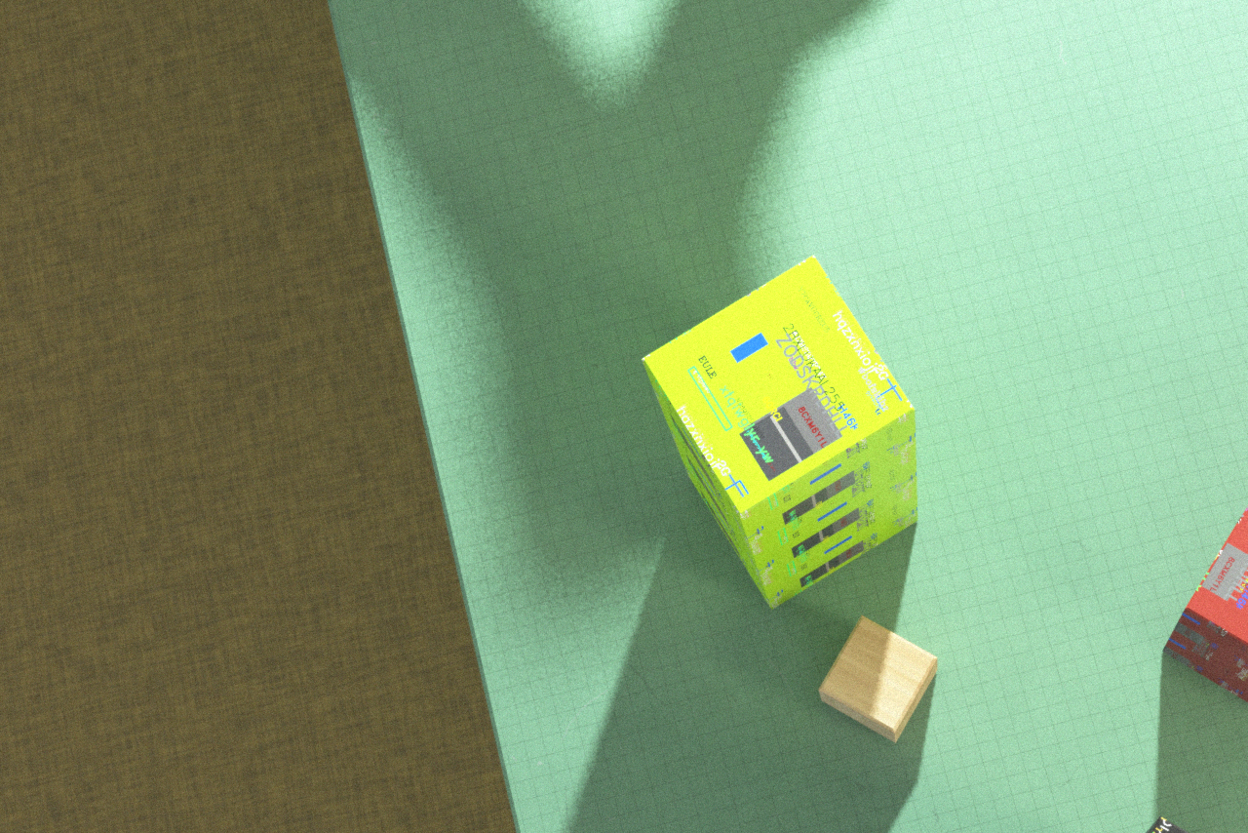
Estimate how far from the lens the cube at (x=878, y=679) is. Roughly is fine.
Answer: 1.09 m.
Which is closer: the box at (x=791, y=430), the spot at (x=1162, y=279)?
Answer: The box at (x=791, y=430).
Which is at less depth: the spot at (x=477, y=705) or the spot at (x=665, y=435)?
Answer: The spot at (x=665, y=435).
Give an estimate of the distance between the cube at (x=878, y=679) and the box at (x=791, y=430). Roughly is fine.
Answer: 0.18 m.
